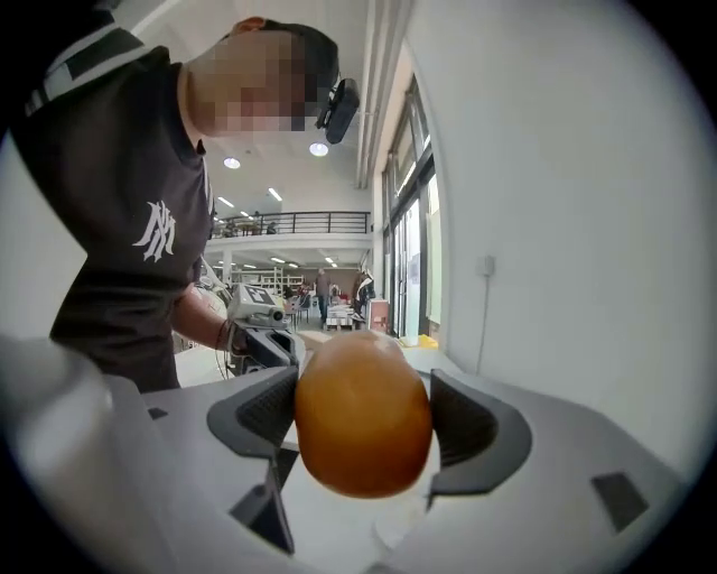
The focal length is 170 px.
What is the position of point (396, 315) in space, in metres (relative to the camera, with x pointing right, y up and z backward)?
(0.727, -0.606, -3.466)

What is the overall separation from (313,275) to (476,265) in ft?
20.751

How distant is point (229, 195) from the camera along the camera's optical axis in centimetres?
545.7

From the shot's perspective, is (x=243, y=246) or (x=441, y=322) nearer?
(x=441, y=322)

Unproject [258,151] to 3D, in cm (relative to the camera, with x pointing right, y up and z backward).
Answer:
(-384.9, 503.6, -470.6)

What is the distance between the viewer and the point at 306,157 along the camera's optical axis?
546.3 centimetres

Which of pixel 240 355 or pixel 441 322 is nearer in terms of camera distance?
pixel 240 355

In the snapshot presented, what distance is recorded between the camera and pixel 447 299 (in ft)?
3.362

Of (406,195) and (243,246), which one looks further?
(243,246)

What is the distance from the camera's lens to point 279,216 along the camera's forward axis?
19.398ft

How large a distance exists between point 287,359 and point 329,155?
743.6cm

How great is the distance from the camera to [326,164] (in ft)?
18.503

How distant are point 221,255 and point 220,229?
104.1 centimetres

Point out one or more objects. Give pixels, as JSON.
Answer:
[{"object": "food", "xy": [362, 415]}]

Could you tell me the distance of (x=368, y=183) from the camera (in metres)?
5.906

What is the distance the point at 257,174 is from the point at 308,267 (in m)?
4.431

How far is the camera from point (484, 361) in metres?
0.659

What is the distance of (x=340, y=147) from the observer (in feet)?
16.877
